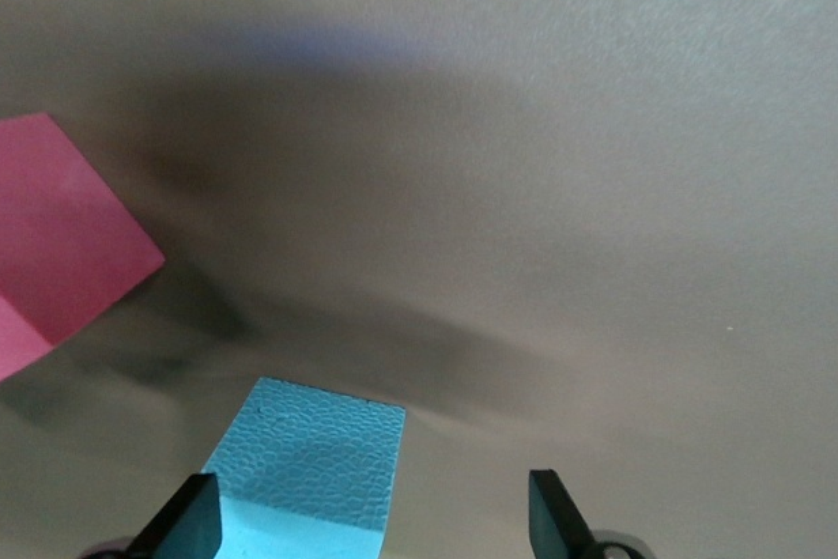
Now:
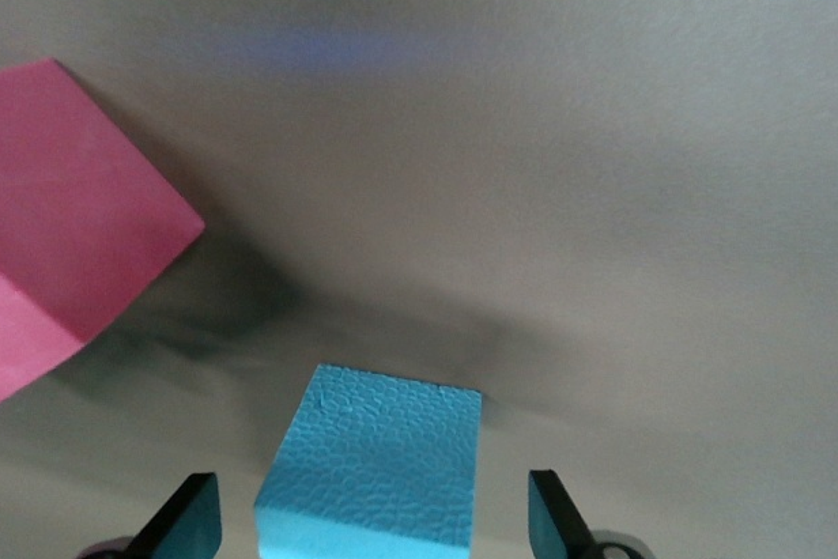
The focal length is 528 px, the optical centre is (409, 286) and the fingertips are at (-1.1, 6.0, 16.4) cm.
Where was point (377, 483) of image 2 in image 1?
[306, 477]
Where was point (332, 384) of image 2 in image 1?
[272, 394]
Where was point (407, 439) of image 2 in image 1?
[335, 443]
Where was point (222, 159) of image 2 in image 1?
[186, 205]
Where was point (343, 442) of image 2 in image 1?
[278, 442]
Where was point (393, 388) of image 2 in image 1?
[327, 400]
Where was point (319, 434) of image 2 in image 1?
[256, 434]
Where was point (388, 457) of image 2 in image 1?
[317, 456]
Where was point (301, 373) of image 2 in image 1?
[243, 388]
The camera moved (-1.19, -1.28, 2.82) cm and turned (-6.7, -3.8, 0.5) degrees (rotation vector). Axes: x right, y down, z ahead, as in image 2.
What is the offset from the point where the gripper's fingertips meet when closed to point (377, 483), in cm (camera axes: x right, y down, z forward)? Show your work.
In image 1: (306, 477)
Lens distortion: small
With the camera's turn undone = (306, 477) rotated by (6.7, 3.8, -0.5) degrees = (346, 409)
Disparity in y = 409 - 483 = -74 px
Pixels from centre = 409 - 286 = 123 px
Depth = (focal length × move down - pixels from centre × move ahead) / disparity = (528 × (-1.28) - 123 × 2.82) / (-74) = (-675.84 - 346.86) / (-74) = -1022.7 / (-74) = 13.8 cm
Right of the camera = (x - centre x) × depth / focal length = (377 - 409) × 13.8 / 528 = -0.8 cm
Down from the camera = (y - centre y) × depth / focal length = (483 - 286) × 13.8 / 528 = 5.1 cm
From the fingertips = (right, down, depth) - fingertips = (-0.8, 5.1, 13.8) - (-1.1, 6.0, 16.4) = (0.3, -0.9, -2.6) cm
Would the fingertips close on that exact spot? maybe
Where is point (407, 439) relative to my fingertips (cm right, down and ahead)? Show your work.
In image 1: (335, 443)
Lens distortion: small
With the camera's turn undone = (335, 443) rotated by (6.7, 3.8, -0.5) degrees = (373, 377)
Disparity in y = 377 - 439 = -62 px
Pixels from centre = 377 - 286 = 91 px
Depth = (focal length × move down - pixels from centre × move ahead) / disparity = (528 × (-1.28) - 91 × 2.82) / (-62) = (-675.84 - 256.62) / (-62) = -932.46 / (-62) = 15.0 cm
Right of the camera = (x - centre x) × depth / focal length = (407 - 409) × 15.0 / 528 = -0.1 cm
Down from the camera = (y - centre y) × depth / focal length = (439 - 286) × 15.0 / 528 = 4.3 cm
From the fingertips = (right, down, depth) - fingertips = (-0.1, 4.3, 15.0) - (-1.1, 6.0, 16.4) = (1.0, -1.7, -1.4) cm
Would the fingertips close on that exact spot? maybe
